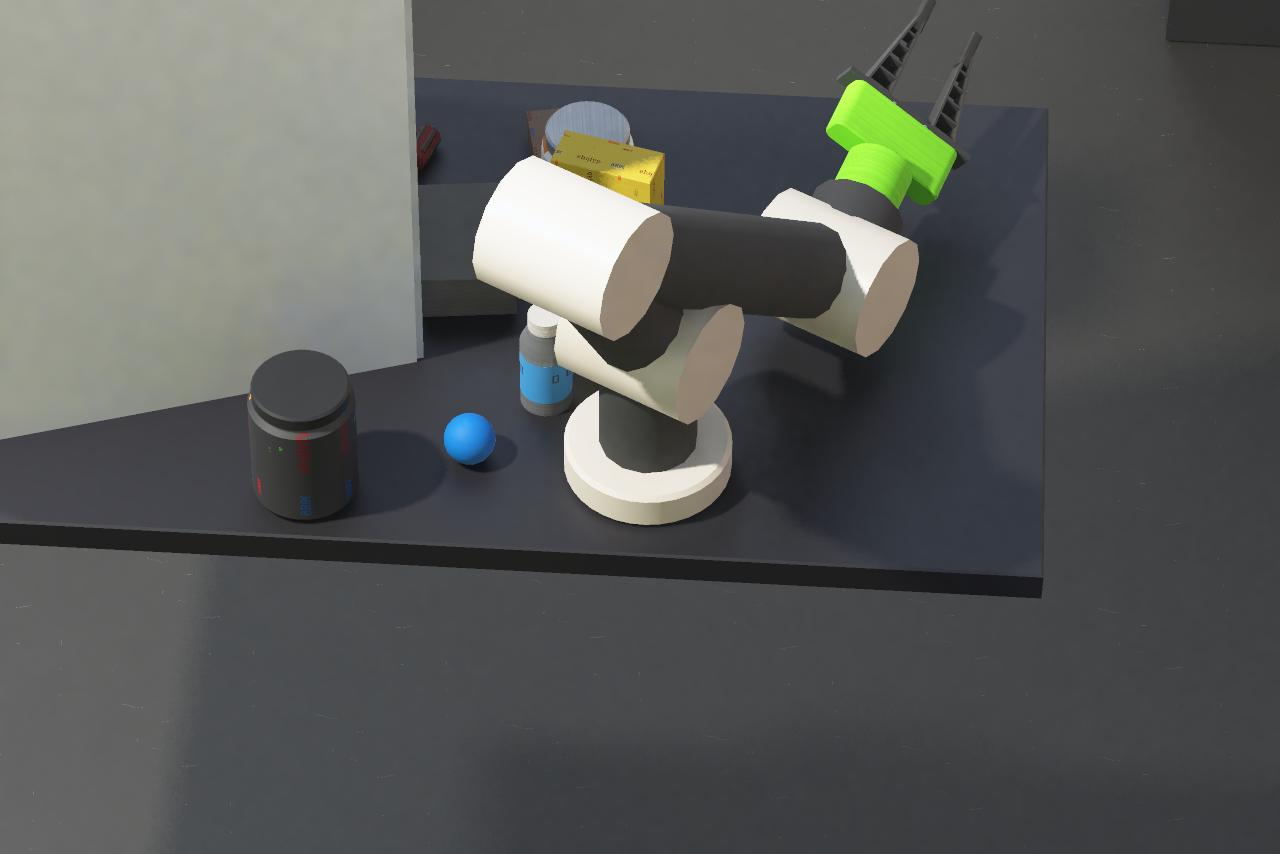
Query: Compute the depth of the jar at (303, 435) in camera coordinates. Measure in m. Leave out the unit.
Result: 4.04
Query: Compute the depth of the box at (453, 252) in camera coordinates. Measure in m. Leave out the unit.
Result: 4.27
Query: Compute the depth of the ball at (469, 438) in camera coordinates. Measure in m. Leave out the unit.
Result: 4.13
Query: Compute the depth of the spot at pixel (170, 388) in camera coordinates. Measure in m. Leave out the unit.
Result: 4.18
Query: Compute the depth of the bottle at (542, 366) in camera coordinates. Measure in m. Leave out the unit.
Result: 4.15
